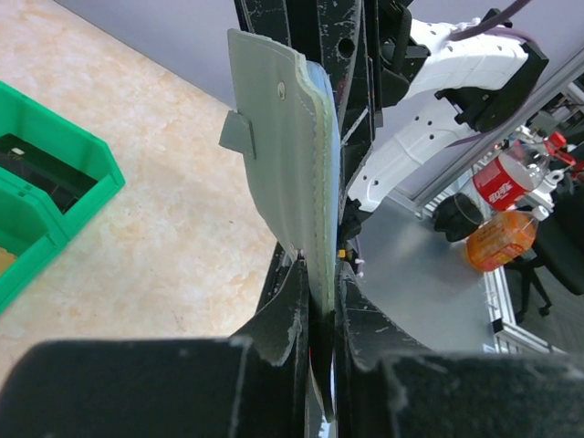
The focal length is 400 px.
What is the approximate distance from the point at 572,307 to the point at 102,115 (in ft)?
11.34

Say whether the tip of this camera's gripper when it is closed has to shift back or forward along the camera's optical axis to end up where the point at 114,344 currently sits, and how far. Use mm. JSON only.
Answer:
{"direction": "back", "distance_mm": 113}

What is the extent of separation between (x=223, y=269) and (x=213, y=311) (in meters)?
0.07

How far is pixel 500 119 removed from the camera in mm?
494

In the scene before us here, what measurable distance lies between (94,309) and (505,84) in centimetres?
55.8

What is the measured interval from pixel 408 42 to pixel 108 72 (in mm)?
583

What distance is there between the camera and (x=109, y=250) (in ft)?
1.75

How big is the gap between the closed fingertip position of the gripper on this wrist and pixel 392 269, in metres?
0.68

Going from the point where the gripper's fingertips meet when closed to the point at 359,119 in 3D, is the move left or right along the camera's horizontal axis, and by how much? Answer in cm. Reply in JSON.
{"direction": "right", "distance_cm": 2.6}

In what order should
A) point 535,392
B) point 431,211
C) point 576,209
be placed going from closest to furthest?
point 535,392
point 431,211
point 576,209

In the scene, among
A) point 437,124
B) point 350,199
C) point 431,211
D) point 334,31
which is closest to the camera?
point 334,31

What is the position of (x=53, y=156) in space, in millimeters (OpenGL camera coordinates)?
(-319, 84, -551)

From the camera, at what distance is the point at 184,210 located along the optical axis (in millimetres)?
630

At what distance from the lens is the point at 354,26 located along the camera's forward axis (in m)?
0.19

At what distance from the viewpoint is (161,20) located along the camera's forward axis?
31.84 inches

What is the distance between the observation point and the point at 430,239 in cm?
92.0

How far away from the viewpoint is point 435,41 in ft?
1.19

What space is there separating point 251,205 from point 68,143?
28.7 centimetres

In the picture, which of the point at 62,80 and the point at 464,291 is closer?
the point at 62,80

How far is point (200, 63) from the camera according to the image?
0.85m

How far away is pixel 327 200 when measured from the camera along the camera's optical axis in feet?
0.37

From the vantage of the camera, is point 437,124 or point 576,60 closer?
point 437,124

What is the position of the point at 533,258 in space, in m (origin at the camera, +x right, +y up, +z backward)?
(1.552, -0.255, -2.406)

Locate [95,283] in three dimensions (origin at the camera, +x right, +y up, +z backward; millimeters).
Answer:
(-240, -79, -502)

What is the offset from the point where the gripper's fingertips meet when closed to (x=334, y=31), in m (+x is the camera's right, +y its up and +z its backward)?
(0.009, 0.110, -0.041)

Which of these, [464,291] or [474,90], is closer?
[474,90]
